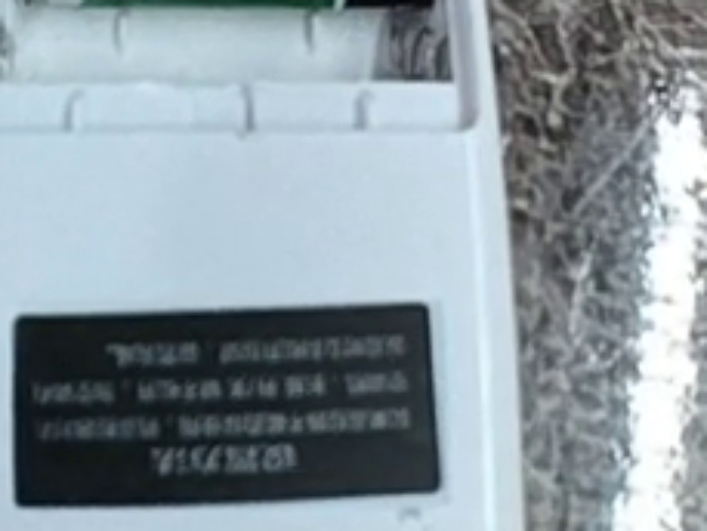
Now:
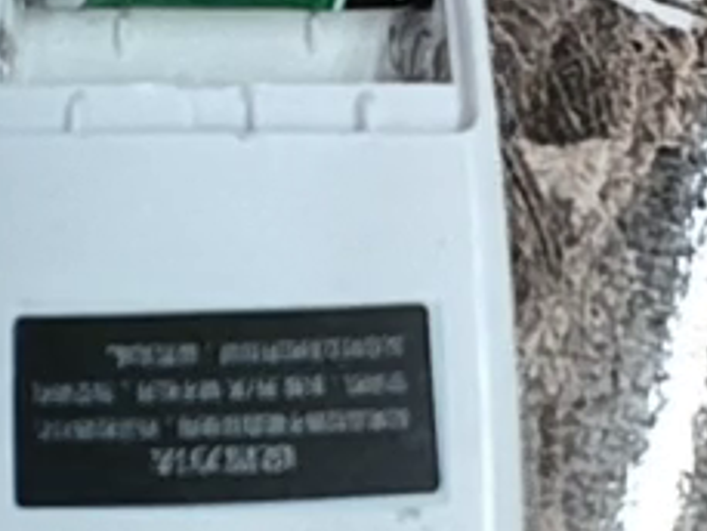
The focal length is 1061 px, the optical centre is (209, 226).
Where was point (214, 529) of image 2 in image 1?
moved
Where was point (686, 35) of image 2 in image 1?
out of view
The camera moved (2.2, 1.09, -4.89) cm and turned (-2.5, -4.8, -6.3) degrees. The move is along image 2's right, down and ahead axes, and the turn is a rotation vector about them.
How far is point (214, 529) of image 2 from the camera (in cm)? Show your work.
In image 1: it moved, so can't triangulate
Depth ≈ 8.8 cm
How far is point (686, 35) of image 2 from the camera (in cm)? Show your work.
In image 1: out of view, so can't triangulate
Depth ≈ 16.3 cm
